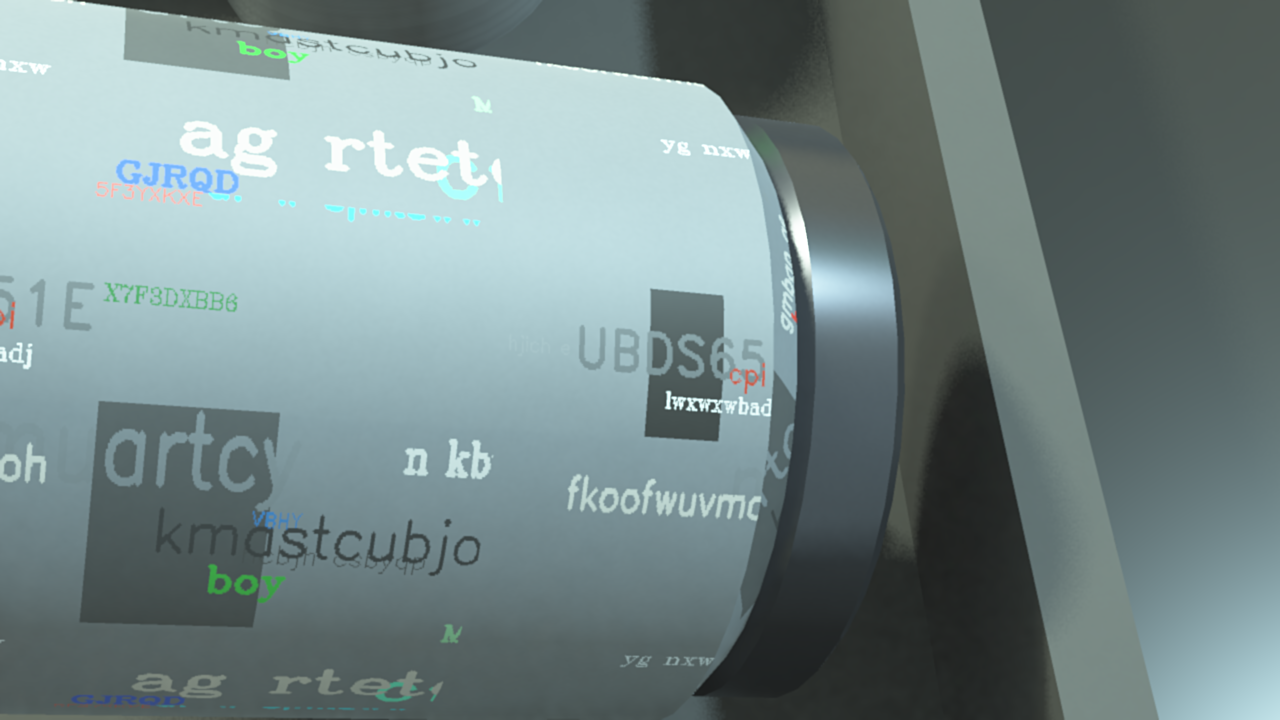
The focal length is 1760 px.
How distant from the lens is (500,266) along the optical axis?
0.653 ft

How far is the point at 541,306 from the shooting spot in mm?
199

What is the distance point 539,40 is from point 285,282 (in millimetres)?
207

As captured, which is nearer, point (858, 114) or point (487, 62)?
point (487, 62)

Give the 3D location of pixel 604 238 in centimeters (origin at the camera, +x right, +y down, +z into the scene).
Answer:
(-0.4, -1.4, 20.5)

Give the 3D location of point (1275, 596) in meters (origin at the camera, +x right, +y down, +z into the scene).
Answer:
(0.113, 0.042, 0.313)

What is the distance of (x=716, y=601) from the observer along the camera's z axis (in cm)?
21.2

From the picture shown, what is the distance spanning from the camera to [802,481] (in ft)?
0.700

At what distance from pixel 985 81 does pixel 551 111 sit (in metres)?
0.095

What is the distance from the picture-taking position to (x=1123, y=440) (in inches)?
13.06

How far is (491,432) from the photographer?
7.75 inches

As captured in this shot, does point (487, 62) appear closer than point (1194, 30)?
Yes

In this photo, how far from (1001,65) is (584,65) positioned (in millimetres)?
92

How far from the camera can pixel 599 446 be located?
0.659 ft

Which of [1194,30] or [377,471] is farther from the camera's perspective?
[1194,30]

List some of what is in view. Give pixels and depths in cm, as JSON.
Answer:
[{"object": "jar", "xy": [422, 381], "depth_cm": 19.4}]

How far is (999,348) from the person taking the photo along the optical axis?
0.828 ft

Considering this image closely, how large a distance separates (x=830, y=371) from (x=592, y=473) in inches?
1.31
